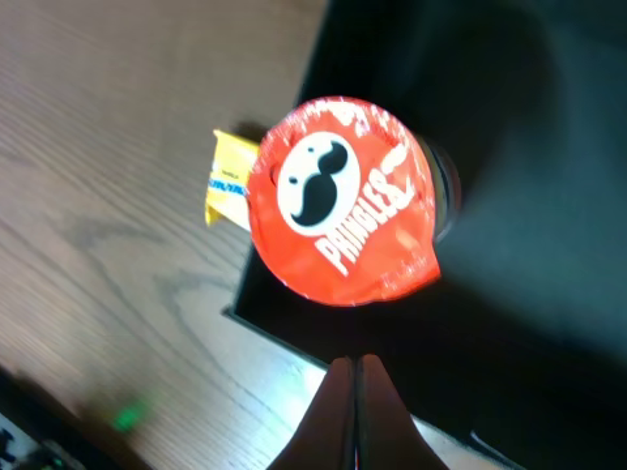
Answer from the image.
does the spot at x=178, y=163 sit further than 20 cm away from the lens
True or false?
true
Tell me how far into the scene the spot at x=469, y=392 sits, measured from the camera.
around 19.7 cm
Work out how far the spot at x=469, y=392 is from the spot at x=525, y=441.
around 3.3 cm
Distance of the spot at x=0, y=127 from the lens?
around 37.4 cm
